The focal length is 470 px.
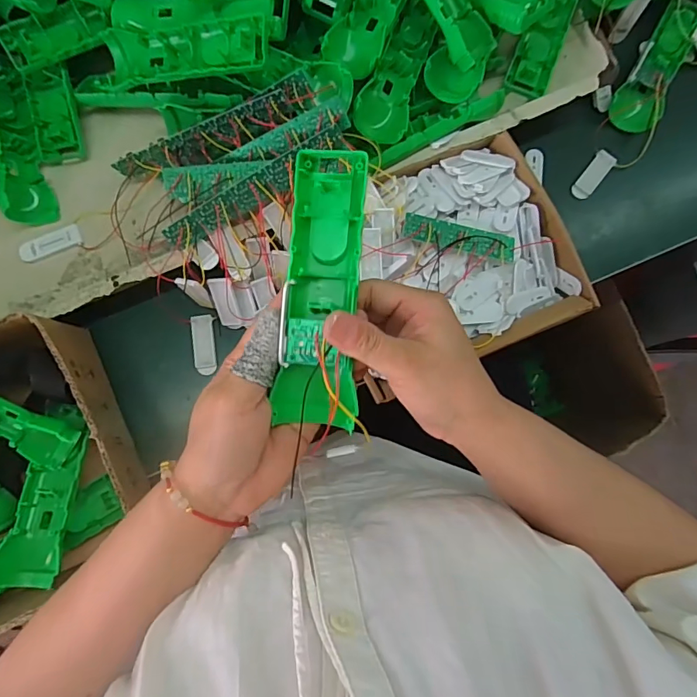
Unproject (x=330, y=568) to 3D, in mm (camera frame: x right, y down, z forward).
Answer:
(-9, 115, 248)

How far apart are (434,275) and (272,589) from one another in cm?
27.5

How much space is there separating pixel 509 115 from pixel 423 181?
100 millimetres

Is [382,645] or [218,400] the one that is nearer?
[382,645]

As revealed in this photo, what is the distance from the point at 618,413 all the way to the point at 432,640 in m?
0.734

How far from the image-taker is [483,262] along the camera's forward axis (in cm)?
43.2

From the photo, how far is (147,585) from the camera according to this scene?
0.250 meters

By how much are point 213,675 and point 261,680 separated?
2.4 cm

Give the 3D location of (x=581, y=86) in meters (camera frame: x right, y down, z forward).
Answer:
(0.210, -0.236, 0.418)

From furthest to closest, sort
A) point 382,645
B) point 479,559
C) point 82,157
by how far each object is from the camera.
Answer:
point 82,157 → point 479,559 → point 382,645

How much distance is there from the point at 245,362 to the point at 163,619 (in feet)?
0.460

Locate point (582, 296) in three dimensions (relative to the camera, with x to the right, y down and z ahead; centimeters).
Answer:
(20.7, -4.7, 41.4)

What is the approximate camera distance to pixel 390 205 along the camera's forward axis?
1.353 ft

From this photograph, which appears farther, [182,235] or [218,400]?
[182,235]

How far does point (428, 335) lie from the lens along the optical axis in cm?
26.5

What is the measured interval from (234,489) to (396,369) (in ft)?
0.368

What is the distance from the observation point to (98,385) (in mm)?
411

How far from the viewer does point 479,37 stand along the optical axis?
1.314ft

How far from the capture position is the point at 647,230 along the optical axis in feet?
1.536

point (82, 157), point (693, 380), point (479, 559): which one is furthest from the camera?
point (693, 380)

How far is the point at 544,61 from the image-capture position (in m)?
0.427

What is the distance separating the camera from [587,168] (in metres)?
0.474

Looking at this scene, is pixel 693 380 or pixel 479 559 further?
pixel 693 380
